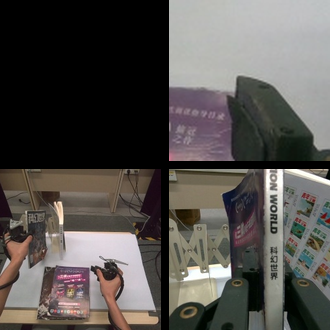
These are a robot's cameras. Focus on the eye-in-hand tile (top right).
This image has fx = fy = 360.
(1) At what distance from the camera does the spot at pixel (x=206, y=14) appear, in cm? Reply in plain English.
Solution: The spot at pixel (x=206, y=14) appears at a camera distance of 26.1 cm.
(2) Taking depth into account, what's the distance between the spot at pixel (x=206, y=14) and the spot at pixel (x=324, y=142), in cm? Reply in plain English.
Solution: The spot at pixel (x=324, y=142) lies at a distance from the spot at pixel (x=206, y=14) of about 12.7 cm.
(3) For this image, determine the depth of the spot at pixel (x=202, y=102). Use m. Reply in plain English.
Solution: In this image, the depth of the spot at pixel (x=202, y=102) is roughly 0.191 m.
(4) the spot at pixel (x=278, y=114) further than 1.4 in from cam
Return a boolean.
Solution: True
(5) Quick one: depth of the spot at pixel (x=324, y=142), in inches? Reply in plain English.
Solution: From the viewpoint of this photo, the spot at pixel (x=324, y=142) is 7.3 in away.
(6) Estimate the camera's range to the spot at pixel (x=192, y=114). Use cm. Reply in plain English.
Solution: The range from the camera to the spot at pixel (x=192, y=114) is 18.8 cm.
